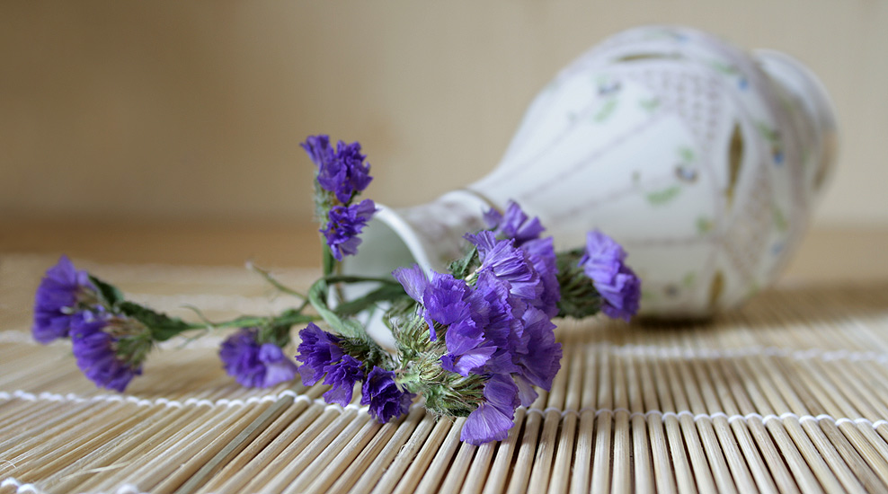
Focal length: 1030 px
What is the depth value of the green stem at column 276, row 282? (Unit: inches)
Somewhere near 10.4 in.

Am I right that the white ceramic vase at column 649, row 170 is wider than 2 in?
yep

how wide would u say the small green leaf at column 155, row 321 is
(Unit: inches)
The small green leaf at column 155, row 321: about 0.3 in.

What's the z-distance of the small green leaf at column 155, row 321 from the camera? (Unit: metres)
0.273 m.

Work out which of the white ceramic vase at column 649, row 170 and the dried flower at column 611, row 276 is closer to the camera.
The dried flower, it seems.

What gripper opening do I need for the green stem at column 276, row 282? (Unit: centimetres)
0.2 cm

